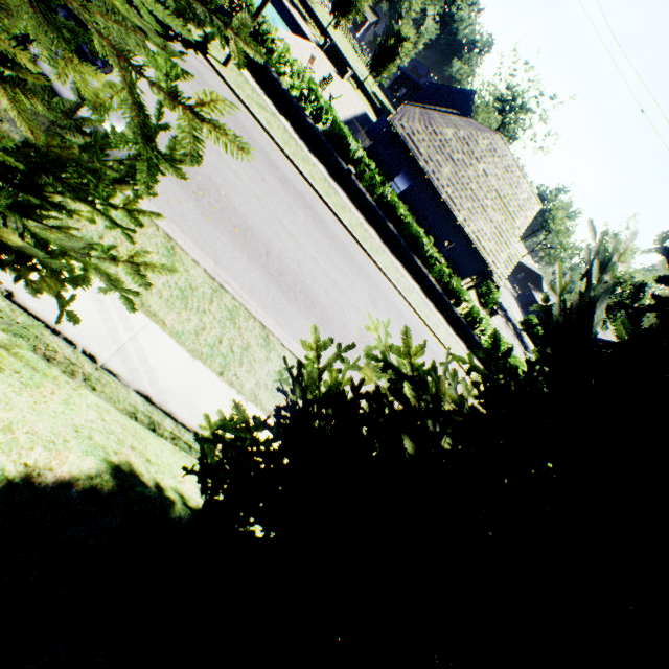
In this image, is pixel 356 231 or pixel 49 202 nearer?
pixel 49 202

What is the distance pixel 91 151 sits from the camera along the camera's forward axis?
256 cm

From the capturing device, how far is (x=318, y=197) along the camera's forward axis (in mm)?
14555

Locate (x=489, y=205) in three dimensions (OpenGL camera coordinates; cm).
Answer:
(980, 815, -2112)

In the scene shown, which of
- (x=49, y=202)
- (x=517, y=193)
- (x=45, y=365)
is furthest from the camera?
(x=517, y=193)

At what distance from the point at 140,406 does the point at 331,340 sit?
12.5ft

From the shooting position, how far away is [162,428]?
5074mm

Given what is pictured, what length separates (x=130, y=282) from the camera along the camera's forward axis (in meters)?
5.78

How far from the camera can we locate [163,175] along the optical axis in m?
3.01

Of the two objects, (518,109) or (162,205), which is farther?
(518,109)

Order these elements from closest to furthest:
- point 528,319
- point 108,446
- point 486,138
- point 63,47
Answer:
point 63,47
point 108,446
point 486,138
point 528,319

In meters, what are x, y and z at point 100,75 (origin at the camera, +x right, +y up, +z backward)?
(-1.13, 1.25, -1.62)

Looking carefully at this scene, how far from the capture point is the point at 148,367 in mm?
5340

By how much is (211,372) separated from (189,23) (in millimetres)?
5026

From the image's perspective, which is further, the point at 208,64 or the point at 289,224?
the point at 208,64

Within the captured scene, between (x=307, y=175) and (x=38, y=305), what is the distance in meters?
12.2

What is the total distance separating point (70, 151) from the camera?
250cm

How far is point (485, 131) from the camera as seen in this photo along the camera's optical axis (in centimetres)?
2288

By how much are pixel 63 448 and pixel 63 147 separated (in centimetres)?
278

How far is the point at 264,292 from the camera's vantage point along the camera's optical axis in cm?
864

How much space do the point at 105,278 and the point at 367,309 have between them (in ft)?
34.9

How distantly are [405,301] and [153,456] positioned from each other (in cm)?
1401

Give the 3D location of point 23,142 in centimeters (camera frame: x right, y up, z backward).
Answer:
(-220, 136, -237)
